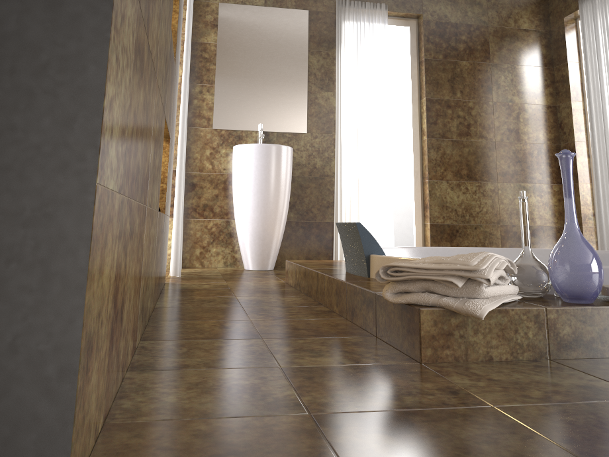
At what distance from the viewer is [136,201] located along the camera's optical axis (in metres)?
1.27

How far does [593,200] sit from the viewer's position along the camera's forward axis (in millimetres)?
4936

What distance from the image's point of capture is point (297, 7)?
4643 millimetres

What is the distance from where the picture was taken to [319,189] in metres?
4.69

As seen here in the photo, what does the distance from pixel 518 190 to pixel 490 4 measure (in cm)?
171

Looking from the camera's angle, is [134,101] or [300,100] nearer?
[134,101]

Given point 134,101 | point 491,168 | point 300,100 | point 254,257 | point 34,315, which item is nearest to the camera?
point 34,315

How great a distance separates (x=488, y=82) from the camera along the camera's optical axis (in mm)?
4977

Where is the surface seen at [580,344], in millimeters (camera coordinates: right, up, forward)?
(690, -280, 1535)

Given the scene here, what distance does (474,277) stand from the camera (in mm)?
1431

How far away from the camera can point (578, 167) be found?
4.91m

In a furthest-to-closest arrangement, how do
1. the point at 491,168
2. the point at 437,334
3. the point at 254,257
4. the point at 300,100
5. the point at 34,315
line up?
the point at 491,168 → the point at 300,100 → the point at 254,257 → the point at 437,334 → the point at 34,315

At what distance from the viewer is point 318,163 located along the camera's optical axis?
468 cm

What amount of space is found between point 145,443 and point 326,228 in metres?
3.82

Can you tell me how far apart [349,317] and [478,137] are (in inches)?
133

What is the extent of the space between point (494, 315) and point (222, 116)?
3.41 metres

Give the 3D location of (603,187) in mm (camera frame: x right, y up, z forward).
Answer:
(2342, 324, 4538)

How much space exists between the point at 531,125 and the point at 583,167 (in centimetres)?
55

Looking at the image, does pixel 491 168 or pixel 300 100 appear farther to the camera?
pixel 491 168

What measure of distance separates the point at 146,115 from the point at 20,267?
0.71m

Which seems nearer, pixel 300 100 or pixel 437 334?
pixel 437 334

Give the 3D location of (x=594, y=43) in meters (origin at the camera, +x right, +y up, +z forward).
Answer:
(2.38, 1.49, 4.50)

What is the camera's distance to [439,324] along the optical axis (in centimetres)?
146
